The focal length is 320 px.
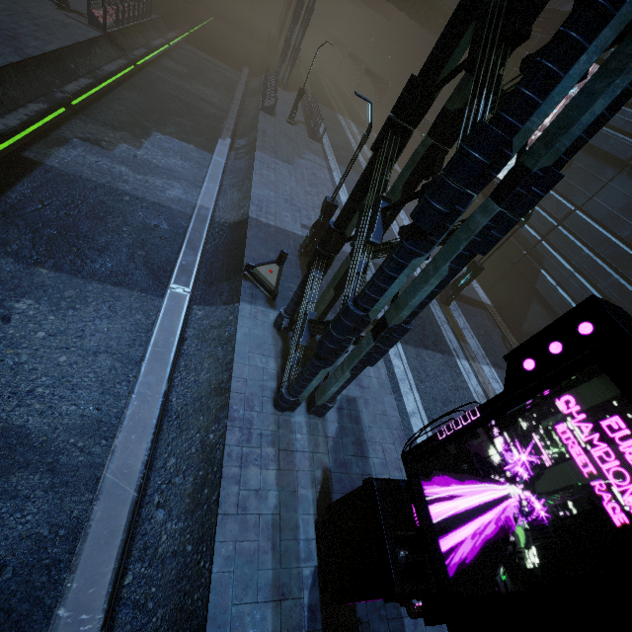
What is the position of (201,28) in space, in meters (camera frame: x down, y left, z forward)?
(-36.12, 14.31, 39.66)

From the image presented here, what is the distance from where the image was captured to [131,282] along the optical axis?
9570mm

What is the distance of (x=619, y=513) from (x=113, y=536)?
21.9ft

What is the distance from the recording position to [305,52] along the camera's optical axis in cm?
6581

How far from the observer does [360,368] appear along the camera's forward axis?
6648mm

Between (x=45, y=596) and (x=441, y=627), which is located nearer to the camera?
(x=45, y=596)

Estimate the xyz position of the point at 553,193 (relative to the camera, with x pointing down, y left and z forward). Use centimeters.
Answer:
(-654, -1264, 1681)

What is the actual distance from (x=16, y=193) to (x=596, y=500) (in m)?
14.8

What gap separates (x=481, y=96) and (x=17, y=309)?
33.6 ft

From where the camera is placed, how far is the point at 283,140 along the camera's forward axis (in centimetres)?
2145

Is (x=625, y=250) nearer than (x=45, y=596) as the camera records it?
No

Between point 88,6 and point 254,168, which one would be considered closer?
point 254,168

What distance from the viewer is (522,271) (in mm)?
17250

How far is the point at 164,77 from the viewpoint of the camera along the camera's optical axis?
22422mm

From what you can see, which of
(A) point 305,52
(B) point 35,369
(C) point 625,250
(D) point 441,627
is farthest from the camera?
(A) point 305,52

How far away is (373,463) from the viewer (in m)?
7.88

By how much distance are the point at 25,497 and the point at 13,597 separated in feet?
4.69

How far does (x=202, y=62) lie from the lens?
2952 centimetres

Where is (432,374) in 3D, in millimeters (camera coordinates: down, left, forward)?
(2119, -4185, 11398)

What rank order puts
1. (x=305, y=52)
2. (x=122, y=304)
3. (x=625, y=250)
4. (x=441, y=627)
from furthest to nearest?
(x=305, y=52), (x=625, y=250), (x=122, y=304), (x=441, y=627)

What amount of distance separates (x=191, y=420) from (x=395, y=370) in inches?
256

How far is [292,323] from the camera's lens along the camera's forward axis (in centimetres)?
924

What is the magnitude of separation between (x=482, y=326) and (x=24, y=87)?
22991 mm
